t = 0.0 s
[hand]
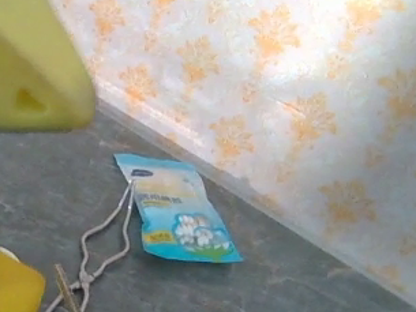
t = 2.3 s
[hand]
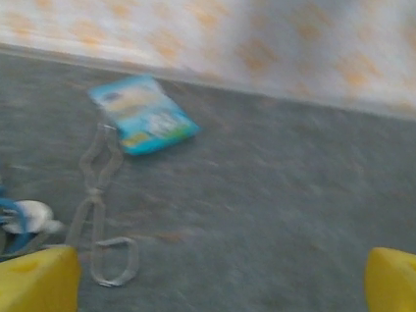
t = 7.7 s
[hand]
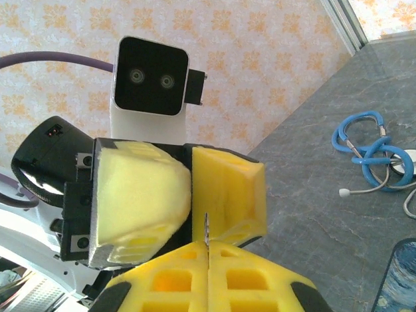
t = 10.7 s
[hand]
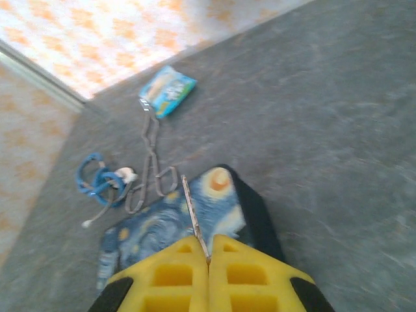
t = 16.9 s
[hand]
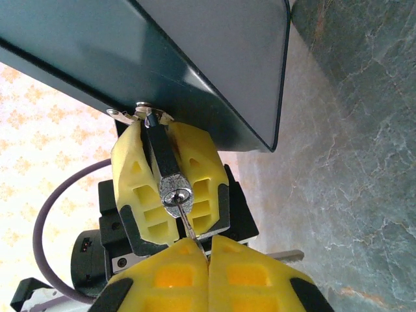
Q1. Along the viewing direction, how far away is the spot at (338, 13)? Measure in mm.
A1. 140 mm

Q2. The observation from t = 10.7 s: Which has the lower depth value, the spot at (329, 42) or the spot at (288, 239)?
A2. the spot at (288, 239)

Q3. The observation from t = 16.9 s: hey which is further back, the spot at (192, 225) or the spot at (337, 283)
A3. the spot at (337, 283)

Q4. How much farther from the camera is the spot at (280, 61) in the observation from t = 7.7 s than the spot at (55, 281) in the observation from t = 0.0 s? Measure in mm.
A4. 294 mm

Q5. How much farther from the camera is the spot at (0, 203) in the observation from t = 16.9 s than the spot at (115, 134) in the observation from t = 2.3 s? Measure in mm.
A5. 275 mm

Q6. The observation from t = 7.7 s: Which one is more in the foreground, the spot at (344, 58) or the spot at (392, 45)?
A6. the spot at (392, 45)

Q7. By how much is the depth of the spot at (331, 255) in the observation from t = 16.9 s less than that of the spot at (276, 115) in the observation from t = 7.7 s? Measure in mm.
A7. 549 mm

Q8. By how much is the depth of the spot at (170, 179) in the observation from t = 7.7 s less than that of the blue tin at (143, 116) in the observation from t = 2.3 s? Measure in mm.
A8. 413 mm

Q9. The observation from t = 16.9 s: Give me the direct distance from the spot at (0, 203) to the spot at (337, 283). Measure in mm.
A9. 943 mm

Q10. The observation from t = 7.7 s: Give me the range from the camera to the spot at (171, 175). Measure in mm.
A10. 81 mm

